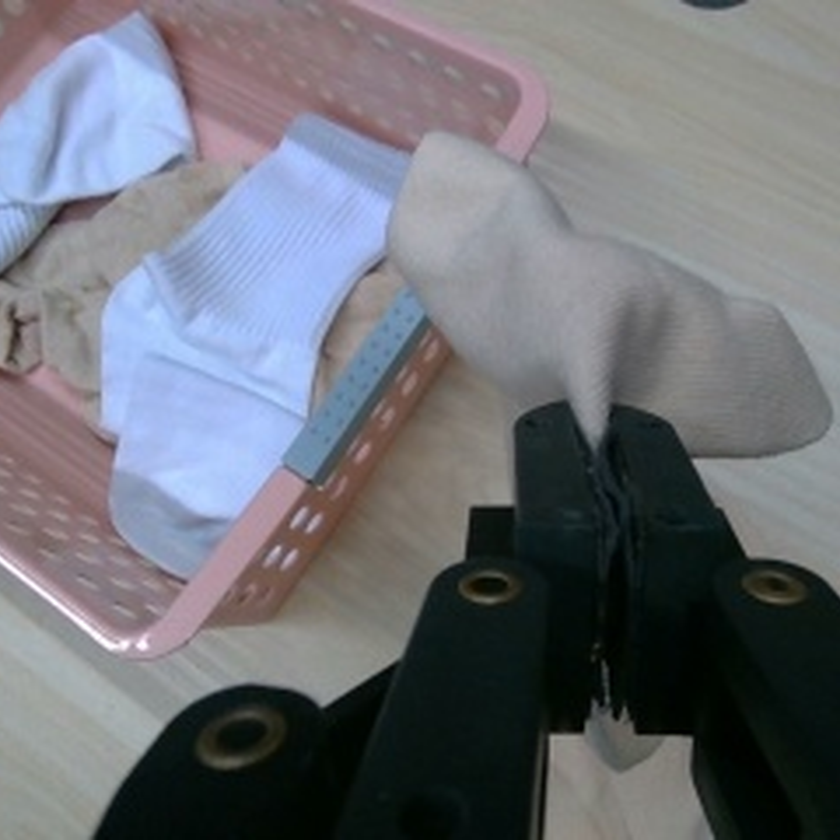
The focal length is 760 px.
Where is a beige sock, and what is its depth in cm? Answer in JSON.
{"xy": [589, 327], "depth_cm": 11.5}
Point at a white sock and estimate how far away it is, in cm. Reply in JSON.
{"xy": [194, 463], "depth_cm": 28.6}
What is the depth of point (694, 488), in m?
0.084
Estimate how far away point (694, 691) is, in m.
0.078
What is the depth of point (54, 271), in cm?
32.2
